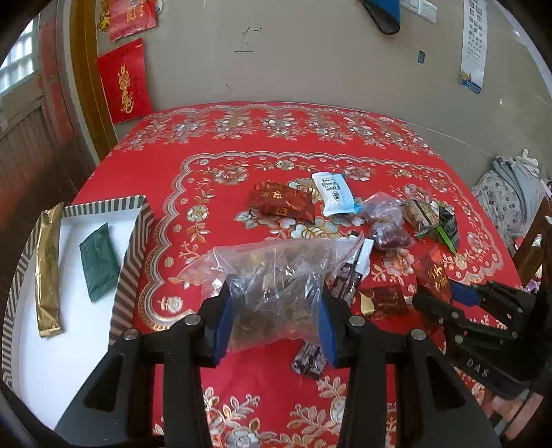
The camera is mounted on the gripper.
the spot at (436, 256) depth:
15.6 centimeters.
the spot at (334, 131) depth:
41.6 centimeters.
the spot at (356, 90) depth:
51.3 centimeters.
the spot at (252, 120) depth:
43.1 centimeters.
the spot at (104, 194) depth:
25.9 centimeters.
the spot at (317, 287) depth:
11.6 centimeters.
